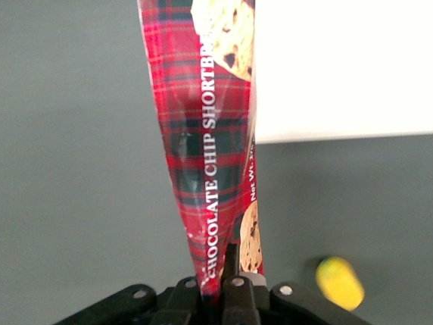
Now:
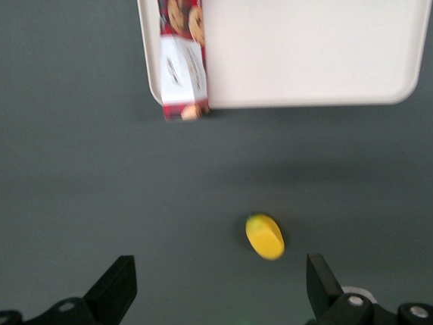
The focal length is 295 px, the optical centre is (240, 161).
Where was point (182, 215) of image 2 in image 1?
hidden
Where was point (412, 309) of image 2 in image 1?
on the gripper
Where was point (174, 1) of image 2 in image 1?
moved
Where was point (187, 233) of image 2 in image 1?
hidden
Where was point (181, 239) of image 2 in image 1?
hidden
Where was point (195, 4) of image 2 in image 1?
moved
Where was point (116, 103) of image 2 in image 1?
hidden
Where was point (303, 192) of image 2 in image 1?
[382, 230]
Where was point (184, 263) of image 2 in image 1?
hidden
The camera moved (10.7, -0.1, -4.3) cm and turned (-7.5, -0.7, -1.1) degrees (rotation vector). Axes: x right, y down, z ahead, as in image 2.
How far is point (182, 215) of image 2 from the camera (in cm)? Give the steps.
Match in image 1: hidden, so can't triangulate
Depth: about 48.5 cm
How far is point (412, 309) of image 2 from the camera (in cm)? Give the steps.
Match in image 1: it moves with the camera, so can't triangulate
Depth: about 9.6 cm
